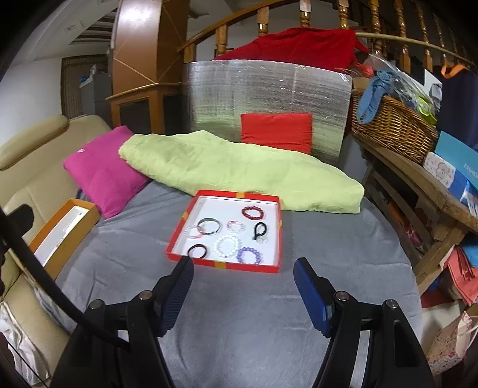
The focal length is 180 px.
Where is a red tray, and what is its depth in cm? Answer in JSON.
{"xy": [227, 264], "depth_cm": 38.9}
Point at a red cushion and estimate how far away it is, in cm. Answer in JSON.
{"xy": [276, 130], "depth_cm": 93.7}
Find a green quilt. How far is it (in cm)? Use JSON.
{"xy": [239, 173], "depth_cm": 59.9}
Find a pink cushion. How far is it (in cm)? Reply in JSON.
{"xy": [102, 173], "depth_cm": 52.8}
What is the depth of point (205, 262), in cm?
39.4
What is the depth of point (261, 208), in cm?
56.7
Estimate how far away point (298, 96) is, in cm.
86.3
